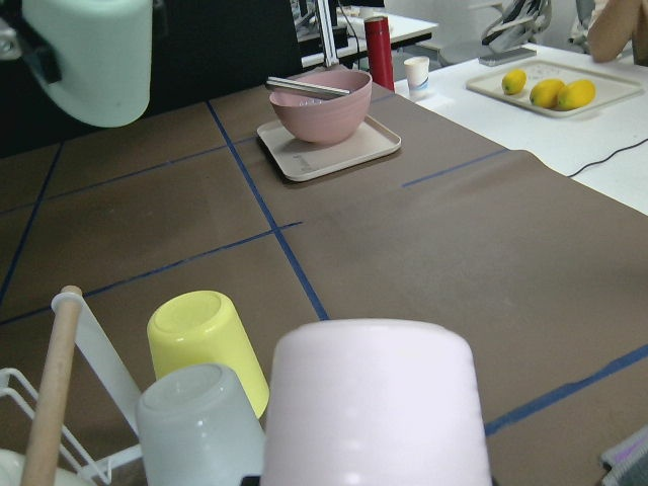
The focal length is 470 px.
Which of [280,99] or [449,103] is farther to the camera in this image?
[449,103]

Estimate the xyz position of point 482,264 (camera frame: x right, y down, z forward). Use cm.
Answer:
(18.0, 2.7, 53.6)

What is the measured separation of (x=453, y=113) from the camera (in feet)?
3.90

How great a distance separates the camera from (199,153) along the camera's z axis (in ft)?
3.27

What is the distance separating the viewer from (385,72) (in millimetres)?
1273

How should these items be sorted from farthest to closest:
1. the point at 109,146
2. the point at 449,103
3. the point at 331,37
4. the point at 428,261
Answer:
the point at 331,37 > the point at 449,103 > the point at 109,146 > the point at 428,261

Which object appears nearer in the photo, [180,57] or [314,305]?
[314,305]

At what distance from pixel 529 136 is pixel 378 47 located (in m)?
0.47

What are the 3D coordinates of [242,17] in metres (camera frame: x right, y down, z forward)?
(-0.225, -0.608, 1.270)

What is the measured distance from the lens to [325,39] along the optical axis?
1338mm

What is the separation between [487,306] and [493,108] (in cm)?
83.6

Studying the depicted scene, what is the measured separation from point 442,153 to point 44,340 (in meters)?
0.64

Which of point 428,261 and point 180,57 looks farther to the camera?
point 180,57

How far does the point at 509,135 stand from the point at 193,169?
0.68 metres

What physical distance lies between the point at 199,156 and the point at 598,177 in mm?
768

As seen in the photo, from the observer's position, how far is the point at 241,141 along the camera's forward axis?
1013 millimetres

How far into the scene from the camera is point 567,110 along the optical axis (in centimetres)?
106.7

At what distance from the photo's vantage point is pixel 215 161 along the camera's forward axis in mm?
940

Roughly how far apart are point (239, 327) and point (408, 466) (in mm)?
200

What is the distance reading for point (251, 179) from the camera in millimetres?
842

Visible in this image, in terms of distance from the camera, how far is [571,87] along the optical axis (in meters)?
1.05

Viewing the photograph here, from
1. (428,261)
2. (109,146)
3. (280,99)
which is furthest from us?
(109,146)

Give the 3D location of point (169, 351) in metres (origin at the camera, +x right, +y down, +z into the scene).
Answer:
(-0.096, 0.068, 0.289)
